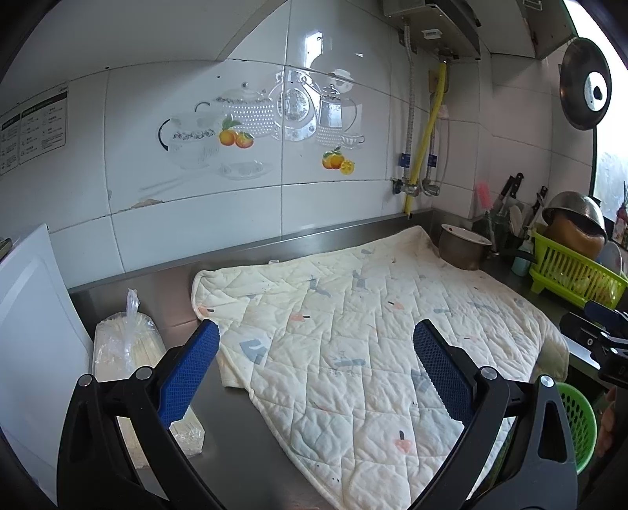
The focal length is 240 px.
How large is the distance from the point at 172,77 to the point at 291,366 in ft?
1.625

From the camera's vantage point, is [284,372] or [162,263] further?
[162,263]

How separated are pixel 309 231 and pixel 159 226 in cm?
31.7

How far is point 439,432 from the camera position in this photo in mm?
217

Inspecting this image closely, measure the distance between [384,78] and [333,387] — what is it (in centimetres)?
70.7

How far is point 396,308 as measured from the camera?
1.546ft

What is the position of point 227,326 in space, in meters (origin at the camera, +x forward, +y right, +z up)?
(0.390, -0.156, -0.127)

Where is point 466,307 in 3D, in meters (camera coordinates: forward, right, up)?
(0.466, 0.342, -0.123)

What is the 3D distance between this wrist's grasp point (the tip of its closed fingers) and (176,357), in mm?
77

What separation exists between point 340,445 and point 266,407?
4.19 inches

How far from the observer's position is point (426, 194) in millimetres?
735

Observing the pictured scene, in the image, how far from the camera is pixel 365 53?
443 mm

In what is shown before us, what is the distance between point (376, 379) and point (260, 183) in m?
0.390

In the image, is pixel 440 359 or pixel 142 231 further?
pixel 142 231

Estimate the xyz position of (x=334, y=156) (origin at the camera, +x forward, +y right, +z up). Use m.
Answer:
(0.516, 0.042, 0.219)

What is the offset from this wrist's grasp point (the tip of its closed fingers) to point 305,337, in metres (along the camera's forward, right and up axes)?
(0.259, -0.018, -0.106)

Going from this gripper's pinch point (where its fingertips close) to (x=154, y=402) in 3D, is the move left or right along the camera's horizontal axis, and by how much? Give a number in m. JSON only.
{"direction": "left", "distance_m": 0.054}

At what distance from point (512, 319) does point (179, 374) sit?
612 millimetres

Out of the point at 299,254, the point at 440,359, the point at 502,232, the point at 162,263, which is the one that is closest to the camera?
the point at 440,359

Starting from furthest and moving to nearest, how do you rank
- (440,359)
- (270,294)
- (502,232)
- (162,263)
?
(502,232)
(270,294)
(162,263)
(440,359)

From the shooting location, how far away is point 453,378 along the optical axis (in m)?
0.068

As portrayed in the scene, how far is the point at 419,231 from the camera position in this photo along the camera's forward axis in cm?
78.6

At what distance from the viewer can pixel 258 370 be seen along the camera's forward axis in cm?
31.6

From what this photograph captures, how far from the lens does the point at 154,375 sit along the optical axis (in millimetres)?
63

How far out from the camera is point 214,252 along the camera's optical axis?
16.61 inches

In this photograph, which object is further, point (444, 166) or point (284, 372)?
point (444, 166)

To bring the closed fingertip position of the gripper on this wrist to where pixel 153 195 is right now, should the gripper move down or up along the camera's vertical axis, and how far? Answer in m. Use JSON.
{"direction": "up", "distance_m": 0.130}
